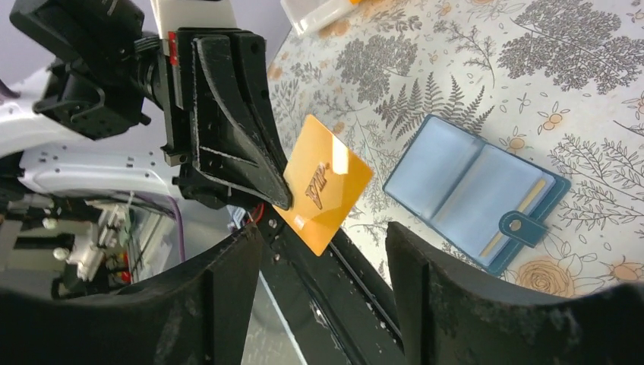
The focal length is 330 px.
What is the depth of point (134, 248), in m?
1.002
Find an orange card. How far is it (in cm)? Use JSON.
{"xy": [327, 174], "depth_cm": 19.3}
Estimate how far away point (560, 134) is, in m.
0.287
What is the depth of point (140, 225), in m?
1.019
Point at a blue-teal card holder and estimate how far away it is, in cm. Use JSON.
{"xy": [479, 194], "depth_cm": 31.0}
